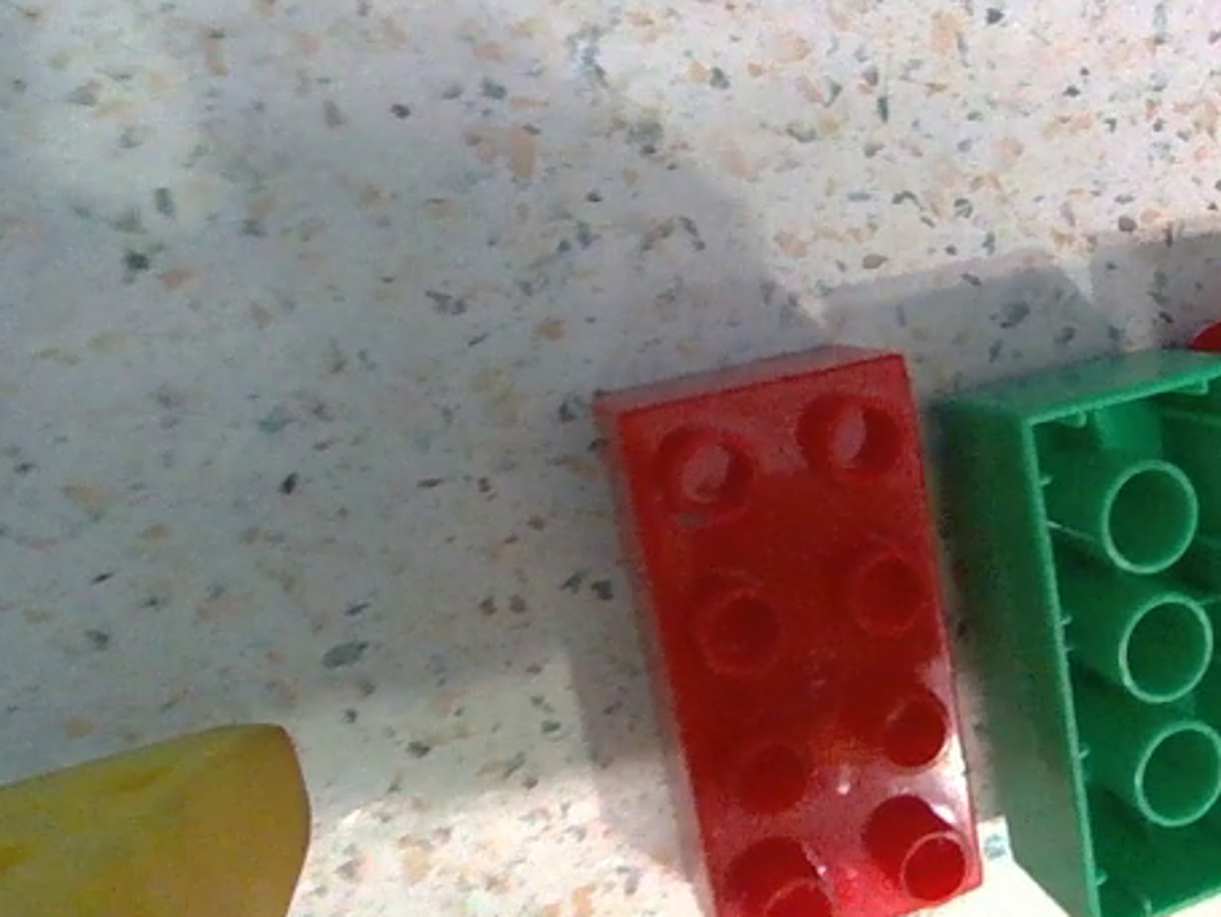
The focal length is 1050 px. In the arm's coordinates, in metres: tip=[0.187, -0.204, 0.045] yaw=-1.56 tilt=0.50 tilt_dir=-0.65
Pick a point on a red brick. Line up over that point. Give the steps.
Red brick: at (794, 660)
Spot straight below the gripper: (713, 713)
Error right in the image ~ 0.008 m
Error up in the image ~ 0.006 m
Image right, in the arm's axes = (cos(yaw), sin(yaw)) = (cos(-1.56), sin(-1.56)) = (0.011, -1.000)
Image up, in the arm's axes = (-sin(yaw), cos(yaw)) = (1.000, 0.011)
Move = error right * image right + error up * image up = 0.008 * (0.011, -1.000) + 0.006 * (1.000, 0.011) = (0.006, -0.008) m
Target = tip + move = (0.187, -0.204) + (0.006, -0.008) = (0.193, -0.212) m
Distance to move = sqrt(0.006**2 + (-0.008)**2) = 0.010 m
Lined up to begin with (within 0.02 m)? 0.010 < 0.02, so yes
